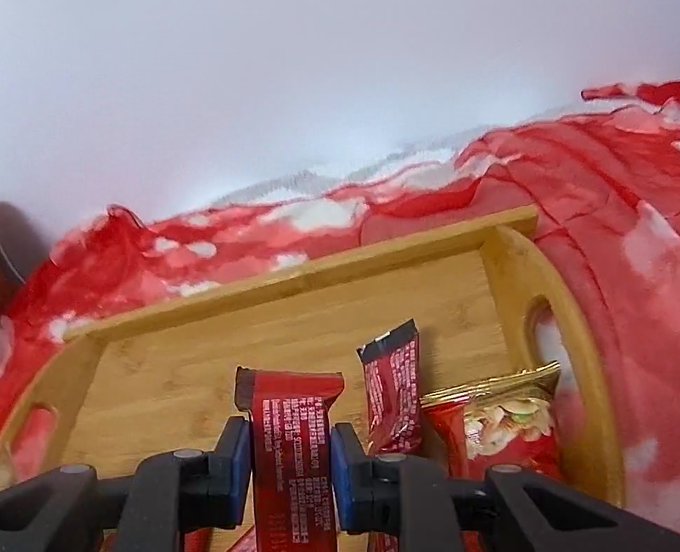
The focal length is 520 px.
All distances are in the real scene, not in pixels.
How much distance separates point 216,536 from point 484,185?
31.1cm

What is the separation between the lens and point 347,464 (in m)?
0.10

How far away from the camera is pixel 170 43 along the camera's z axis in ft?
1.65

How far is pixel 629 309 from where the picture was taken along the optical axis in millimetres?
261

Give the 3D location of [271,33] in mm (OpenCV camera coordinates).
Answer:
(-66, -253, 498)

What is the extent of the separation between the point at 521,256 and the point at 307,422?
0.19m

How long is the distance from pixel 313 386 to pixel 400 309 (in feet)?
0.59

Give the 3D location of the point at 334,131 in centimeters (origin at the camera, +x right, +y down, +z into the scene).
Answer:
(-0.4, -16.1, 56.8)

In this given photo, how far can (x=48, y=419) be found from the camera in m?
0.33

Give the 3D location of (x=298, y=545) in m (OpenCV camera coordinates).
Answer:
(-0.009, 0.068, 0.119)

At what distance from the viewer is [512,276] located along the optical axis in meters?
0.28

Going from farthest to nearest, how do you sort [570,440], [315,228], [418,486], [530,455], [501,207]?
[315,228] → [501,207] → [570,440] → [530,455] → [418,486]

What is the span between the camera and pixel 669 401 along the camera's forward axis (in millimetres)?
211

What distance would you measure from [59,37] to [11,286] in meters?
0.33

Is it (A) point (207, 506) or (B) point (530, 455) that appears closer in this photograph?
(A) point (207, 506)

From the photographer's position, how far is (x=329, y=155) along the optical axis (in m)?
0.59

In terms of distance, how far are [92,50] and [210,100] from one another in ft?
0.49

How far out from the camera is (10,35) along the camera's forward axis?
0.48m

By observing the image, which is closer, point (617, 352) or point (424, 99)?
point (617, 352)

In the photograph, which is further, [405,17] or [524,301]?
[405,17]

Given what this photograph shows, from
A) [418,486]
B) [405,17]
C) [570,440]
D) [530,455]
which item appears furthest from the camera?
[405,17]

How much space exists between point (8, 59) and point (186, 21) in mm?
235

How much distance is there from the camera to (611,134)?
1.368 feet
